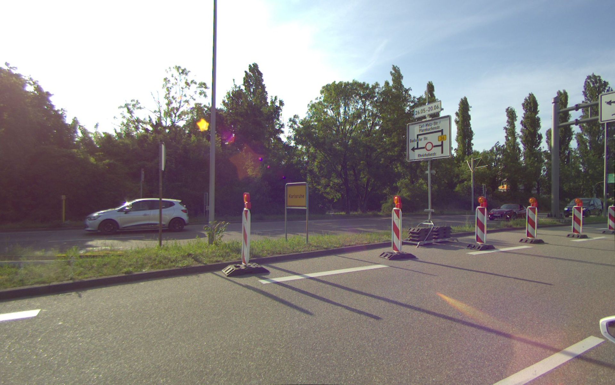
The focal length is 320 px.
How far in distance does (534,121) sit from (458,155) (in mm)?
22573

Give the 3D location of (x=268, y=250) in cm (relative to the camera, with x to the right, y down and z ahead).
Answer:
(-99, 127, 758)

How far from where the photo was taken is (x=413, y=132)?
10749 millimetres

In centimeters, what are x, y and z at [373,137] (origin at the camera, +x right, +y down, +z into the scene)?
(641, -555, 3177)

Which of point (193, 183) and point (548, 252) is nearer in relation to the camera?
point (548, 252)

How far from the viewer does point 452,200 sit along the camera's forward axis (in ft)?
161

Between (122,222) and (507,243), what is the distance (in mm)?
14305

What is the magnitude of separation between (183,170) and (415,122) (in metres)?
17.0

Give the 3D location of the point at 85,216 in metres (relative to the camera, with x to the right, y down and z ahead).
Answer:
(-12.87, 1.17, 18.12)

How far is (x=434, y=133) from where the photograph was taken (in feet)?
33.2

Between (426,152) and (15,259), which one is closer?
(15,259)

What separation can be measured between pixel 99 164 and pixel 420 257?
19.5 m

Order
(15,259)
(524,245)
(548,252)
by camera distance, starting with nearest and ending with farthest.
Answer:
(15,259) < (548,252) < (524,245)

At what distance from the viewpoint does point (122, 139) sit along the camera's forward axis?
854 inches

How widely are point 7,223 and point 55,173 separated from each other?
345 cm

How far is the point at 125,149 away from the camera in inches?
861

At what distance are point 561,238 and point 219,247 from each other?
460 inches

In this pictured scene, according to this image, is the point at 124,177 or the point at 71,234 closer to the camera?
the point at 71,234

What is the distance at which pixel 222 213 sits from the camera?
63.7 ft

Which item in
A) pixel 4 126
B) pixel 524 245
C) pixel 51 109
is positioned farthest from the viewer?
pixel 51 109

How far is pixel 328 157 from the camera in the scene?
29626 mm

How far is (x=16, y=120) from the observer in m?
16.8

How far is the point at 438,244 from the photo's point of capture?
376 inches
